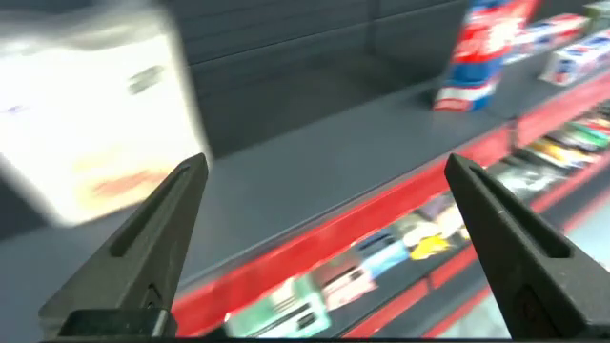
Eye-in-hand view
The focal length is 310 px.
[INFO] shallower of the surface at (180, 178) and the surface at (320, 21): the surface at (180, 178)
[INFO] shallower of the surface at (338, 192) and the surface at (293, 75): the surface at (338, 192)
[INFO] shallower of the surface at (100, 212) and the surface at (588, 129): the surface at (100, 212)
[INFO] measured distance the surface at (490, 185) to the surface at (180, 178): 10.8cm
[INFO] camera range to the surface at (490, 185): 10.7cm
[INFO] distance the surface at (588, 129) to the surface at (100, 212): 141.5cm
